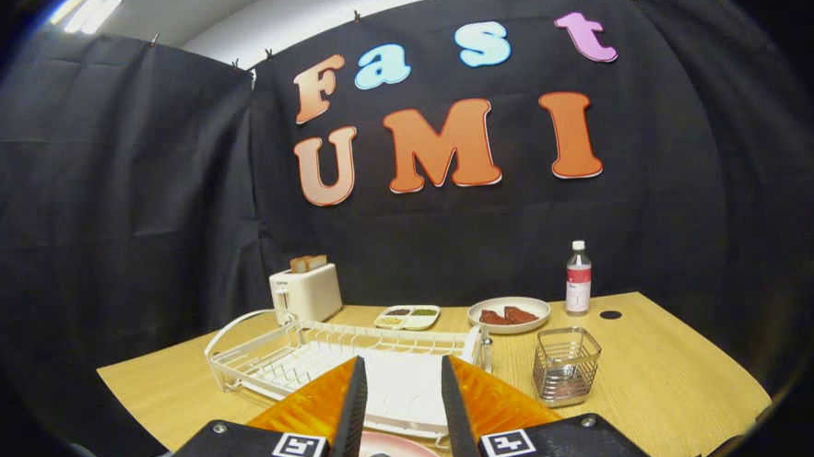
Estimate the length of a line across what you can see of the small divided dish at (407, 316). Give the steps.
Actual size ≈ 15.1 cm
Edges: (376, 317), (437, 317)
Size in pixels = 437 − 376 = 61 px
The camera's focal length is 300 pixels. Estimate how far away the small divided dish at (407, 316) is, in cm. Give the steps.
Distance = focal length × actual size / size in pixels = 300 × 15.1 / 61 = 74.3 cm
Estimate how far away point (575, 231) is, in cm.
72.8
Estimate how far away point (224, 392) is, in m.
0.374
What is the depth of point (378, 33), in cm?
91.4
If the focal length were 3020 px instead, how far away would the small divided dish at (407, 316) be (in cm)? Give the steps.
Distance = focal length × actual size / size in pixels = 3020 × 15.1 / 61 = 747.6 cm
